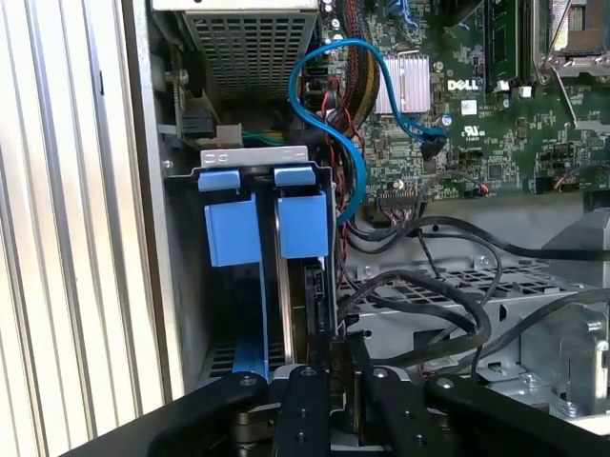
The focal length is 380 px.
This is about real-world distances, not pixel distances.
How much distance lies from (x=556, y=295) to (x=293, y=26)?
22.7cm

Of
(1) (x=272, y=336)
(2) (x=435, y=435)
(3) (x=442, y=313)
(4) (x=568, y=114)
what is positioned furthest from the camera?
(4) (x=568, y=114)

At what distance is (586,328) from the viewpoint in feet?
0.61

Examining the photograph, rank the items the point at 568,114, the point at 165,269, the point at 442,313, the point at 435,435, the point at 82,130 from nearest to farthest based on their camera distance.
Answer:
1. the point at 435,435
2. the point at 165,269
3. the point at 442,313
4. the point at 82,130
5. the point at 568,114

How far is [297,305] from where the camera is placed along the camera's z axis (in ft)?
0.56

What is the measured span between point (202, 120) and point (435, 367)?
0.630 ft

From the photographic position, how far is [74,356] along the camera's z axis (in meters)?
0.30

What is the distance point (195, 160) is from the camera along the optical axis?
0.18 metres

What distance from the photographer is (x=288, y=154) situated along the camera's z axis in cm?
15.8

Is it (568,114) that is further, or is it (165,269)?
(568,114)

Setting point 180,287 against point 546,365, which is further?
point 546,365

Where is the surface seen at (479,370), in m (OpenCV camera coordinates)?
(0.111, 0.087, 0.237)

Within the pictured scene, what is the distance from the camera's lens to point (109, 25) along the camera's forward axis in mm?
285

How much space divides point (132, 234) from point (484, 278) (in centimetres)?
28.1

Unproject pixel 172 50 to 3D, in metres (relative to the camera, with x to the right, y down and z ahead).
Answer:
(-0.057, -0.079, 0.162)

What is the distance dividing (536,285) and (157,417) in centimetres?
26.4

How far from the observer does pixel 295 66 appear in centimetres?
18.8

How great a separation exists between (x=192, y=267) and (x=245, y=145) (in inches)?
3.12

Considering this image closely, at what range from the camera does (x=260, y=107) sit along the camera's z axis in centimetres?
28.1

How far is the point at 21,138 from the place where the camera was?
281mm

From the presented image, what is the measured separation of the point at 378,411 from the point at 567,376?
17.3 cm

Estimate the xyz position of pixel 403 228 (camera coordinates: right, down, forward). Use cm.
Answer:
(7.9, -0.5, 30.2)

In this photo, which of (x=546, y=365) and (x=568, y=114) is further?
(x=568, y=114)
